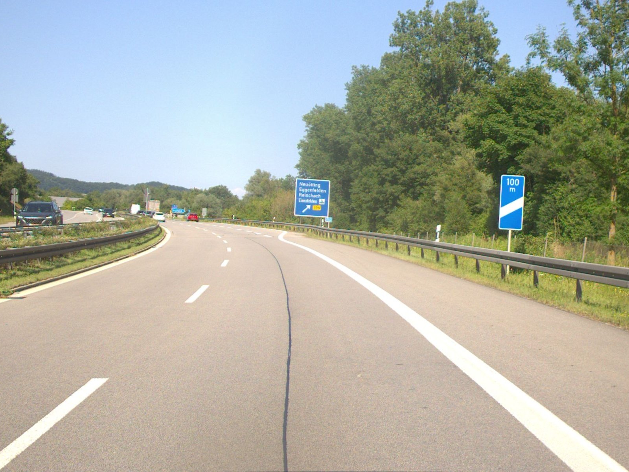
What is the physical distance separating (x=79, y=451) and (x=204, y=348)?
6.61 meters

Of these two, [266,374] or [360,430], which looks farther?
[266,374]

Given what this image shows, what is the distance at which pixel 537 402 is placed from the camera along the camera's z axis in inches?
431

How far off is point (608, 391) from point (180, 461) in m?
4.64

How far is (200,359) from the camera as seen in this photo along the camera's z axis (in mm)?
14236

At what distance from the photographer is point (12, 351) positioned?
1506cm

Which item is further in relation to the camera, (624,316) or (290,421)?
(624,316)

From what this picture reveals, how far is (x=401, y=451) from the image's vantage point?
8.67 m

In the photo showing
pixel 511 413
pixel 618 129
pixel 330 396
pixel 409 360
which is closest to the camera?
pixel 511 413

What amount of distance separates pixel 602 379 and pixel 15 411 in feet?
17.4

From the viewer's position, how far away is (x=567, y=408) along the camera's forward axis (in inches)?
421

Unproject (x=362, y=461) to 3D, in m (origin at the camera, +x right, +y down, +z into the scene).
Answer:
(0.30, 1.38, 8.32)

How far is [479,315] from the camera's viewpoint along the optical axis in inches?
794

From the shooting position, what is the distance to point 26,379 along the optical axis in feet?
41.2

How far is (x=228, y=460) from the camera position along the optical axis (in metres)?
8.31

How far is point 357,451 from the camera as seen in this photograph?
28.6ft

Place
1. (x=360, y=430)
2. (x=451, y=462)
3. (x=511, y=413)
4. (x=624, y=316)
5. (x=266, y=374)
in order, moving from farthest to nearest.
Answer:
(x=624, y=316)
(x=266, y=374)
(x=511, y=413)
(x=360, y=430)
(x=451, y=462)

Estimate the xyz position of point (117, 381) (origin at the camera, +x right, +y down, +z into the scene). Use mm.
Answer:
(-1791, 1316, 12293)

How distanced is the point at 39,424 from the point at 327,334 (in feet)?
25.0

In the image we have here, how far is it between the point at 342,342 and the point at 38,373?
439 centimetres

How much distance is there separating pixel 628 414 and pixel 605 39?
125 feet

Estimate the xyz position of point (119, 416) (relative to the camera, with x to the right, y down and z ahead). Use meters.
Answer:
(-1.48, 1.36, 10.29)

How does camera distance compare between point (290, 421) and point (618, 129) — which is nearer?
point (290, 421)
